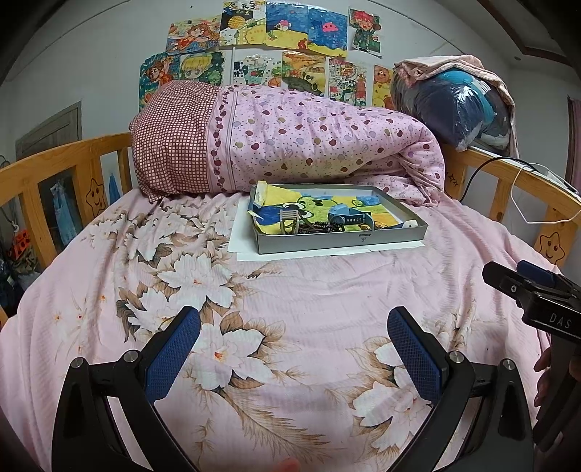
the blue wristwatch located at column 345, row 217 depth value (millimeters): 404
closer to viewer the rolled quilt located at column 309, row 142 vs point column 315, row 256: point column 315, row 256
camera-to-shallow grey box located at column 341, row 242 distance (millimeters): 375
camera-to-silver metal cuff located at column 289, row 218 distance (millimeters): 359
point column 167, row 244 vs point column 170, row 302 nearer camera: point column 170, row 302
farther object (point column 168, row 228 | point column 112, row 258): point column 168, row 228
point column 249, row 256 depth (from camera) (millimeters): 349
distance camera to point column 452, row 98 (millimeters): 448
